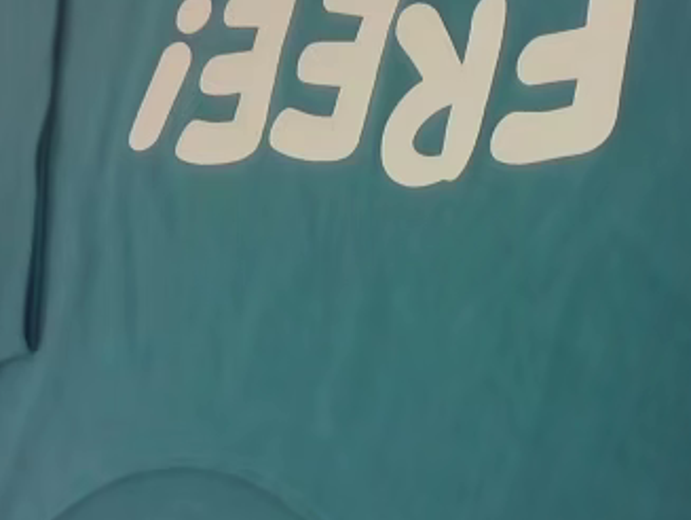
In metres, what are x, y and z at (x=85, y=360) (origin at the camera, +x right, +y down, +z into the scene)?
(-0.075, 0.029, 0.380)

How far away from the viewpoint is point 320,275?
327mm

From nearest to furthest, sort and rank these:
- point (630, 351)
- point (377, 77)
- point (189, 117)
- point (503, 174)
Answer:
point (630, 351) → point (503, 174) → point (377, 77) → point (189, 117)

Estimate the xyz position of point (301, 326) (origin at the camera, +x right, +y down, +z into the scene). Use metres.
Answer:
(-0.011, 0.017, 0.325)

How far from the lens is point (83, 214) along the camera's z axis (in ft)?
1.327

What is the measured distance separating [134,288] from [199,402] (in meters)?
0.050

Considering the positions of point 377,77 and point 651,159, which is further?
point 377,77

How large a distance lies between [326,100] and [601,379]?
123 millimetres

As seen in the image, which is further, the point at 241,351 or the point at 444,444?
the point at 241,351

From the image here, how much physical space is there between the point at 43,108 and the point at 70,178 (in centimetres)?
3.4

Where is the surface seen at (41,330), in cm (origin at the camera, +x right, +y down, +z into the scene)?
(-9.2, 2.2, 40.0)

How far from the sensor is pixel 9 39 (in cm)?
46.3

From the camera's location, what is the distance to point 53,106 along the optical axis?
435 millimetres

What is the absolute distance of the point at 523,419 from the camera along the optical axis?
27.0 cm

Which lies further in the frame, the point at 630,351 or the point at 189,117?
the point at 189,117

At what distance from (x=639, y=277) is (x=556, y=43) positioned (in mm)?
66

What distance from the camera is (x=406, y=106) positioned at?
324 millimetres

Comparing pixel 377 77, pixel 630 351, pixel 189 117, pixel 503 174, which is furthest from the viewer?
pixel 189 117

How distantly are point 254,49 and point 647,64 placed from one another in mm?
133

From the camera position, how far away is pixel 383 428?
11.67 inches

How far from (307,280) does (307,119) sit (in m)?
0.047

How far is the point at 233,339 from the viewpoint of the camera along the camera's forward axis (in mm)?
341

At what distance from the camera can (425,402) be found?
0.290 metres
